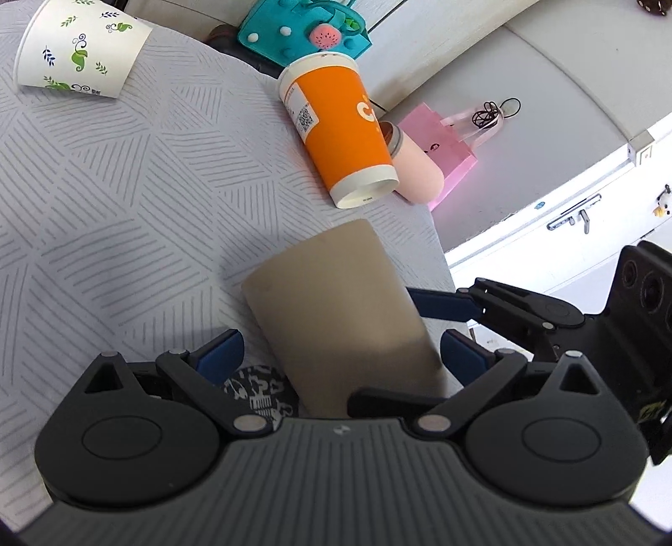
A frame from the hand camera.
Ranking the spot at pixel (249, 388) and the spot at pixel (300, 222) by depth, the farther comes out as the spot at pixel (300, 222).
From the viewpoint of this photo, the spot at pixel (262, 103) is 26.4 cm away.
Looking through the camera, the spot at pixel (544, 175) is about 70.7 cm away.
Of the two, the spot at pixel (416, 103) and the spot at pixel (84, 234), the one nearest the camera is the spot at pixel (84, 234).
